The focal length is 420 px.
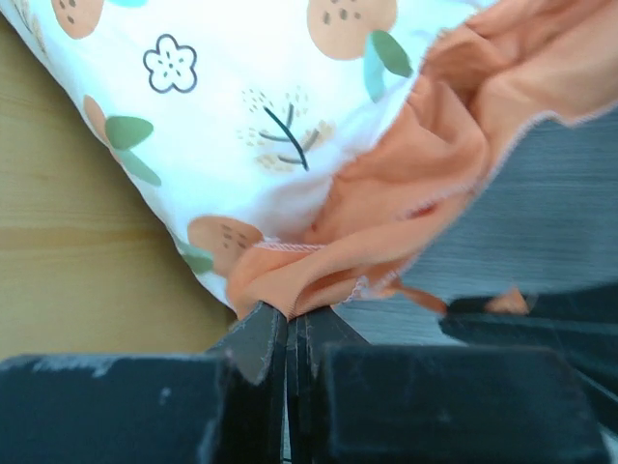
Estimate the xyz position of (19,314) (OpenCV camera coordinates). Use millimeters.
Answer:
(-98, 28, 138)

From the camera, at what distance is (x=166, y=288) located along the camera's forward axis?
0.689ft

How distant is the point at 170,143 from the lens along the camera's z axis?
17.2 centimetres

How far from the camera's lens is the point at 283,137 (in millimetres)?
167

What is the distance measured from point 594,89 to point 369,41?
9.6cm

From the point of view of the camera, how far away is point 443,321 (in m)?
0.160

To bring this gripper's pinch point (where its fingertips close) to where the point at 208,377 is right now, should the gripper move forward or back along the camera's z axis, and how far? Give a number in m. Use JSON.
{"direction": "back", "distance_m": 0.116}

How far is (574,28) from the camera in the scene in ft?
0.563

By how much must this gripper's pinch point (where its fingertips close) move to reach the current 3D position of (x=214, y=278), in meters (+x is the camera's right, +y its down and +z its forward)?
(-0.041, 0.005, 0.055)

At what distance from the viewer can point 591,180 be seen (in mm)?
262

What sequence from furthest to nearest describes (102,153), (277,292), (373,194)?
(102,153)
(373,194)
(277,292)

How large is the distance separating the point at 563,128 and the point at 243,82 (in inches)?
8.42

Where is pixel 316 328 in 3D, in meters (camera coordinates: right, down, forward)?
(0.002, 0.022, 0.095)

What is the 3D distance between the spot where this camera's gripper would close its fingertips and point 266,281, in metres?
0.015

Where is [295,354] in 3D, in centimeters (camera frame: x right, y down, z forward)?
(-0.3, 2.4, 8.2)

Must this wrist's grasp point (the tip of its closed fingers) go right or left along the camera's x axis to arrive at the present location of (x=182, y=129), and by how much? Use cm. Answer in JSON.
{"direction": "left", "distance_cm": 4.7}

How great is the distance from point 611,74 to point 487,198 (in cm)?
11.8

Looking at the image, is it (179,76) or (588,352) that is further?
(179,76)

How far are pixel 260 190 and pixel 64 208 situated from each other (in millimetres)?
96

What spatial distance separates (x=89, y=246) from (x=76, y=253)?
10 mm

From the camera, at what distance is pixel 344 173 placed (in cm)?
18.6

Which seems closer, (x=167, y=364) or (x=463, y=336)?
(x=167, y=364)

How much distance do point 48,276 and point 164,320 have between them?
5.3cm

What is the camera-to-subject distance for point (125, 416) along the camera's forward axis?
0.031 m

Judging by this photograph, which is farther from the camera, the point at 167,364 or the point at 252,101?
the point at 252,101

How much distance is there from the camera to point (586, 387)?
14.8cm

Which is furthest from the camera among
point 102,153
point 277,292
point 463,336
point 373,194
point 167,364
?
point 102,153
